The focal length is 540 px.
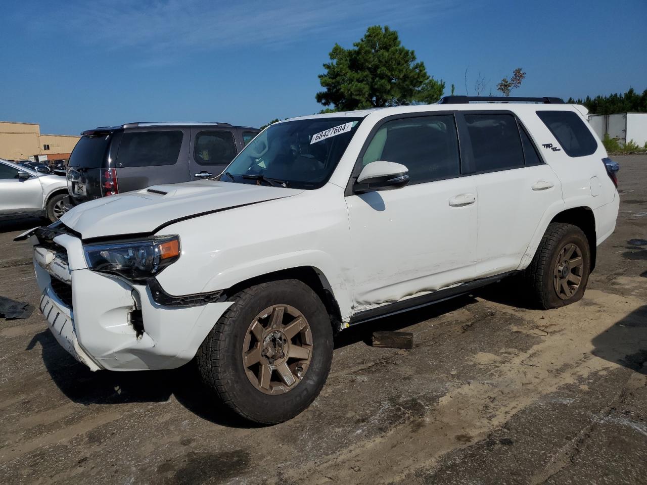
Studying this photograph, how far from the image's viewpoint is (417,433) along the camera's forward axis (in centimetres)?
311

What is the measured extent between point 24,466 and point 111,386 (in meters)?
0.93

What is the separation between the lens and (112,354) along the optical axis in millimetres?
2900

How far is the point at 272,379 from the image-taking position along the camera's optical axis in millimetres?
3287

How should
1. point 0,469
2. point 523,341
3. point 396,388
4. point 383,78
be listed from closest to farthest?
point 0,469 → point 396,388 → point 523,341 → point 383,78

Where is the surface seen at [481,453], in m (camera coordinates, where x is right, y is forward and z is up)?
(0.84, 2.88, -1.12)

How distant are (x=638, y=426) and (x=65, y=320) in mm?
3316

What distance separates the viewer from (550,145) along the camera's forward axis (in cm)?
487

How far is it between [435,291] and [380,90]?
30777mm

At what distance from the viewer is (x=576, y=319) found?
191 inches

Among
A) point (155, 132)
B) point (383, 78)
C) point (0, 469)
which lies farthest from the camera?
point (383, 78)

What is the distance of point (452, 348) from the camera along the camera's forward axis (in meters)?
4.32

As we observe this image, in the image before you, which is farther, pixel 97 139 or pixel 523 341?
pixel 97 139

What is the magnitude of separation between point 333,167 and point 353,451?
71.2 inches

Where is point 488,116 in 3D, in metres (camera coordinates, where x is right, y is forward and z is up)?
(1.39, 4.56, 1.06)

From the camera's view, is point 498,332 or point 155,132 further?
point 155,132

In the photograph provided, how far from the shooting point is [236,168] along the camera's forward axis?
4.55 meters

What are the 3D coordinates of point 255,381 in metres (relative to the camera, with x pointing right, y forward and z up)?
(-0.39, 3.11, -0.80)

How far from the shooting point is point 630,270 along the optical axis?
6383mm

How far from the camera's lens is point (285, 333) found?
3.20 metres

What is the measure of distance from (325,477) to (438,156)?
250 centimetres

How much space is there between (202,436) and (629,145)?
37017 millimetres

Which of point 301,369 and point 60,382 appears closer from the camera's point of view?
point 301,369
